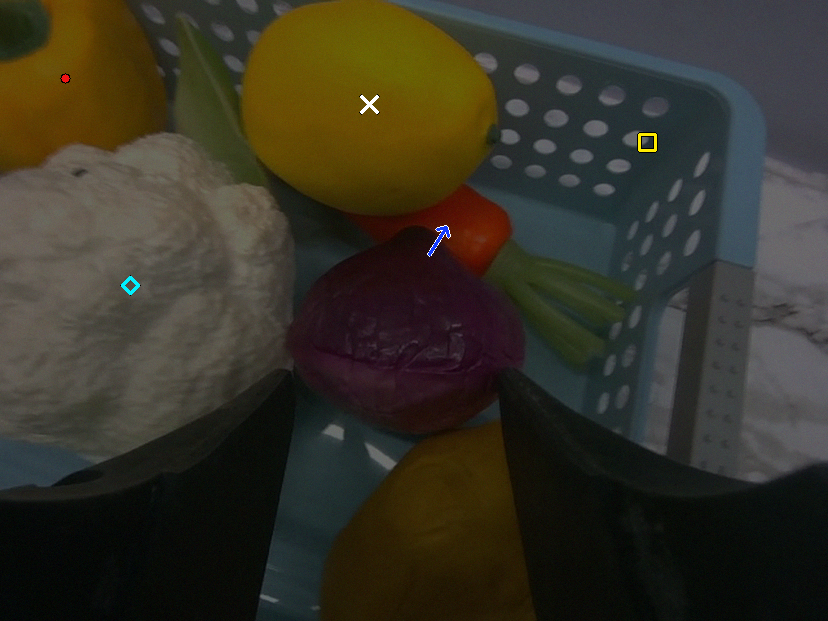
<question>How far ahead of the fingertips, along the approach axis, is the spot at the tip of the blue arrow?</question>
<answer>2.5 in</answer>
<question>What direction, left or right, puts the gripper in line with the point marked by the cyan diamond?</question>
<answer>left</answer>
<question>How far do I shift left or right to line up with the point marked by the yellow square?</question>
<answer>3.5 in to the right</answer>
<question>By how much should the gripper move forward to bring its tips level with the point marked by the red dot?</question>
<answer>3.3 in</answer>
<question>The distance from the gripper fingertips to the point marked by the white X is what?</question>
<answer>3.0 in</answer>
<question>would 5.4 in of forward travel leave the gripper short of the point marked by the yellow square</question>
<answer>nope</answer>
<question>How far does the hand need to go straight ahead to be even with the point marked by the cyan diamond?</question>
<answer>0.5 in</answer>
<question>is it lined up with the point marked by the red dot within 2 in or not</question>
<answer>nope</answer>
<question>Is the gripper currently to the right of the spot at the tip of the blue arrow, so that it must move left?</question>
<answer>nope</answer>
